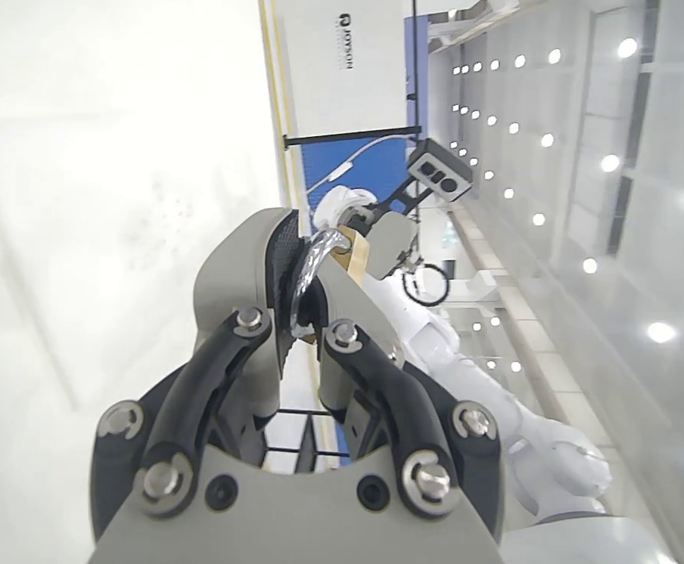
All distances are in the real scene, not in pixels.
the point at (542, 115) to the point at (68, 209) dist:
954.2 centimetres.
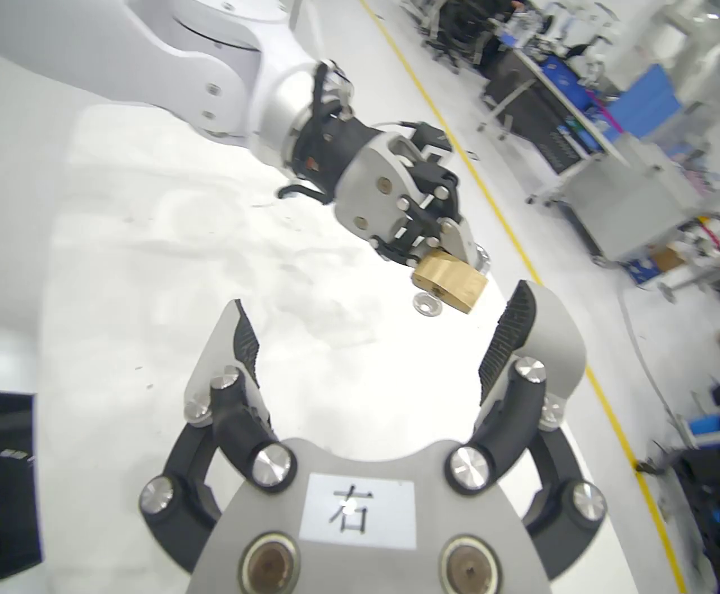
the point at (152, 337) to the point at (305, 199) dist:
26.5 centimetres.
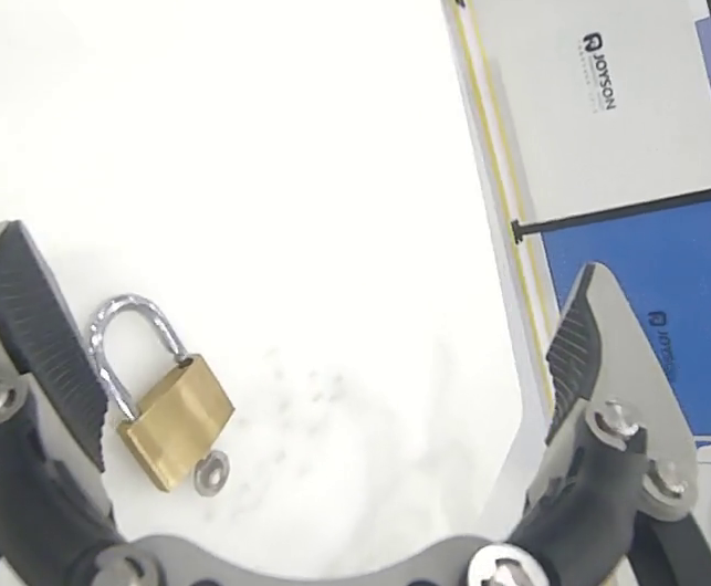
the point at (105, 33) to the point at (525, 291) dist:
329.6 centimetres.
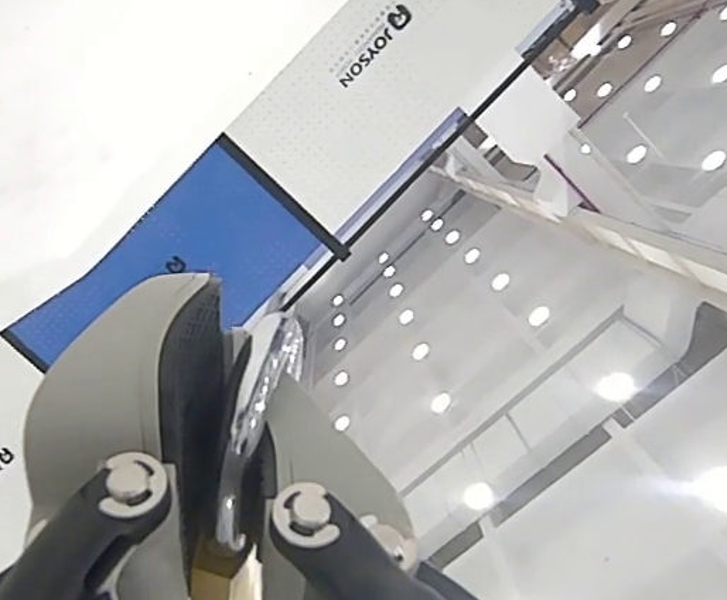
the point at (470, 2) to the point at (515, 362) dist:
898.6 centimetres.
